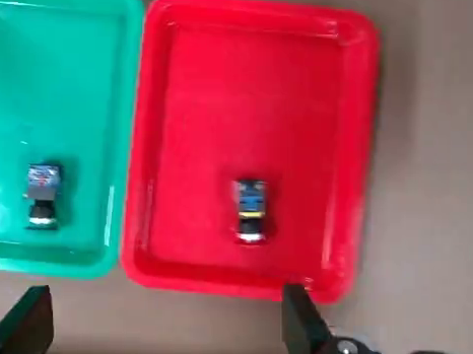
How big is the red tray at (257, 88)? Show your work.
Physical span ≈ 32.7 cm
Edges: (235, 294), (266, 2)
Span in pixels = √((266 - 235)² + (294 - 2)²) = 294 px
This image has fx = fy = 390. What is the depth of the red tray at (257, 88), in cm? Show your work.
Depth = focal length × physical span / span in pixels = 390 × 32.7 / 294 = 43.4 cm
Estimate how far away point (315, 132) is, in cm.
46.5
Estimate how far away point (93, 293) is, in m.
0.463
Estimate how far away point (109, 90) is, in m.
0.464
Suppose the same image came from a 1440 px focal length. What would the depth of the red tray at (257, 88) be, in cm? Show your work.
Depth = focal length × physical span / span in pixels = 1440 × 32.7 / 294 = 160.2 cm
